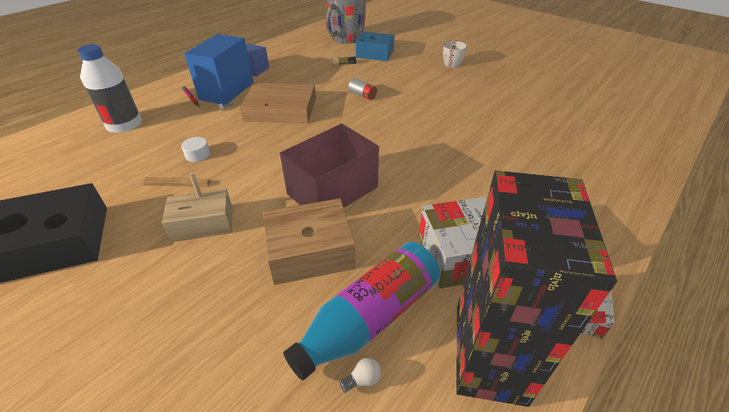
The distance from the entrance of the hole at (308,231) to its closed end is 0.6 cm.
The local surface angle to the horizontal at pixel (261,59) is 90 degrees.
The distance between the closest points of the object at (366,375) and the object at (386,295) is 0.7 cm.
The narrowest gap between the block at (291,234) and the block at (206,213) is 4.7 cm.
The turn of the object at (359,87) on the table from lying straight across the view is 42 degrees.
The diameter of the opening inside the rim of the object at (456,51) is 4.6 cm.
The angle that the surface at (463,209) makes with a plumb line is 90 degrees.
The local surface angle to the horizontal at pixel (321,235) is 0 degrees.
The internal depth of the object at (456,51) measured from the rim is 3.9 cm.
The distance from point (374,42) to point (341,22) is 10.9 cm.
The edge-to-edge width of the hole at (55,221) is 2.5 cm.
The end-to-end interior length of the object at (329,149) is 10.0 cm.
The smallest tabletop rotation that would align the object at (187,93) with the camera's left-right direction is 55 degrees.
